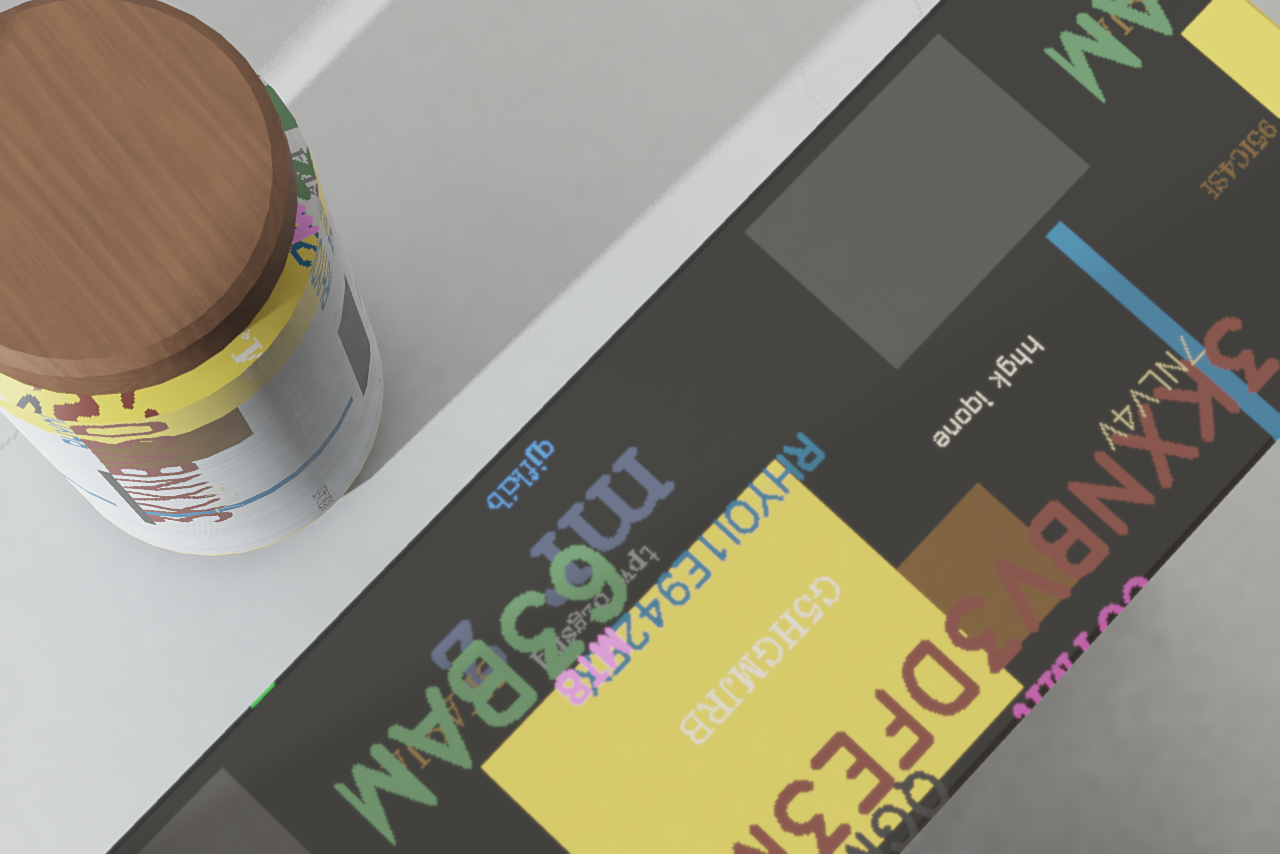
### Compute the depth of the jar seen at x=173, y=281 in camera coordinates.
About 15.1 in

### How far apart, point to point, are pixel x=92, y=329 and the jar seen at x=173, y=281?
About 0.5 in

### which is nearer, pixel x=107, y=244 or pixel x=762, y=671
Pixel x=762, y=671

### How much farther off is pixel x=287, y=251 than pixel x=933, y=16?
About 3.4 in

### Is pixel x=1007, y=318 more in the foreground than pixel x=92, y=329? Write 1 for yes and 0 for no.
1

